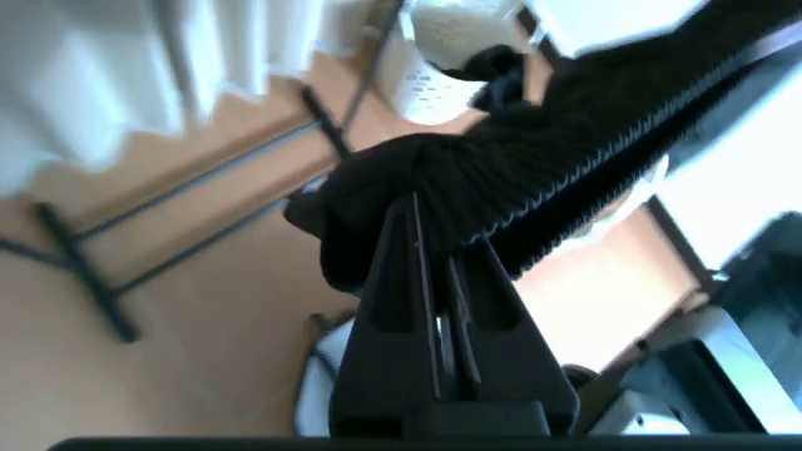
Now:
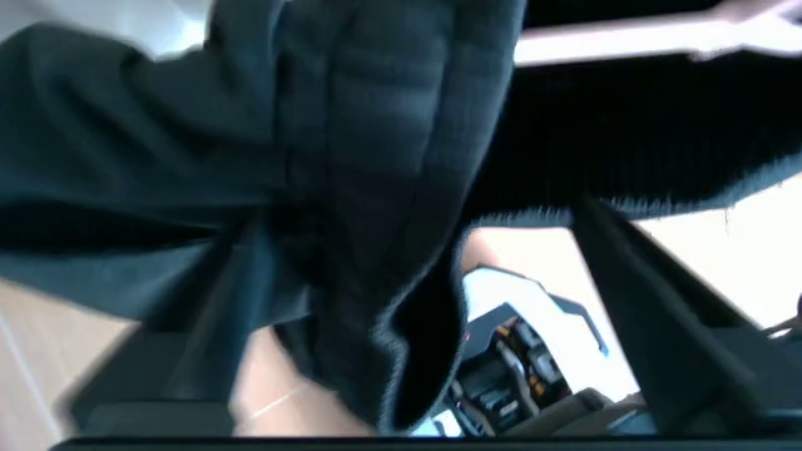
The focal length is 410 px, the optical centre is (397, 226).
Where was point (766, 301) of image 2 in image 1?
[618, 305]
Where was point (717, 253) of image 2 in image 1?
[581, 268]
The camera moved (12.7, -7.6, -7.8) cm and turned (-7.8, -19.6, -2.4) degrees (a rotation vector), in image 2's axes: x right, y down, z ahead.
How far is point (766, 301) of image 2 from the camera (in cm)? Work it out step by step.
Match in image 1: (618, 305)
Lens distortion: small
With the camera's turn undone = (618, 305) rotated by (7.8, 19.6, 2.4) degrees = (838, 278)
Disparity in x = 838 − 766 = 72 px
Pixels from centre = 838 − 397 = 441 px
Depth = (focal length × move right − pixels from centre × move ahead) ÷ disparity = (410 × 12.7 − 441 × (-7.8)) ÷ 72 = (5207 − (-3439.8)) ÷ 72 = 8646.8 ÷ 72 = 120.1 cm
